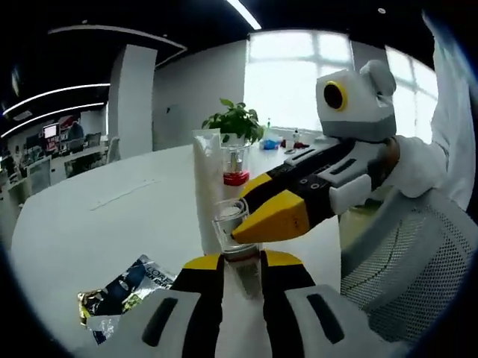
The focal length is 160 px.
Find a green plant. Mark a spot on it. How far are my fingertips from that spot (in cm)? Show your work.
Where the fingertips would meet: at (239, 240), depth ≈ 12.4 cm
Green plant: at (237, 121), depth ≈ 91.9 cm
Forward = object depth - fingertip depth = 91.9 - 12.4 = 79.5 cm
Right of the fingertips ≈ -2.9 cm
Down from the fingertips ≈ -40.3 cm
Total distance = sqrt(forward^2 + right^2 + down^2) = sqrt(79.5^2 + (-2.9)^2 + (-40.3)^2) = 89.2 cm
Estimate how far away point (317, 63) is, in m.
1.71
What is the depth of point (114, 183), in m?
0.47
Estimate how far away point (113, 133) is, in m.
2.09
